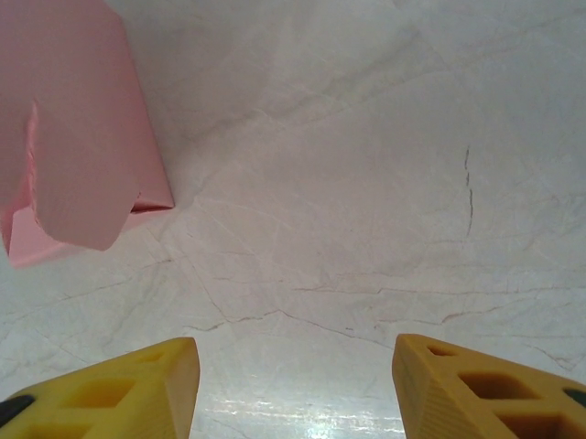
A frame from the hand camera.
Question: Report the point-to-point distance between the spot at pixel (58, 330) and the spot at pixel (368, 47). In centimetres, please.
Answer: approx. 29.6 centimeters

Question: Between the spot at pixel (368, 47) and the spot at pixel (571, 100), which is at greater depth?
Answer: the spot at pixel (368, 47)

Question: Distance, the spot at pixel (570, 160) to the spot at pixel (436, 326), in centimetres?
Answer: approx. 10.2 centimeters

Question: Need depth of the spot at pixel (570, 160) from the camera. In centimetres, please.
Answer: approx. 16.8 centimeters

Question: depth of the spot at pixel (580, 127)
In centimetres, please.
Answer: approx. 16.7 centimeters

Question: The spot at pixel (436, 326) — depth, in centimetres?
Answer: approx. 18.6 centimeters

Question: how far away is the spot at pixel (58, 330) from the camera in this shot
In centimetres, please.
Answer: approx. 27.4 centimeters

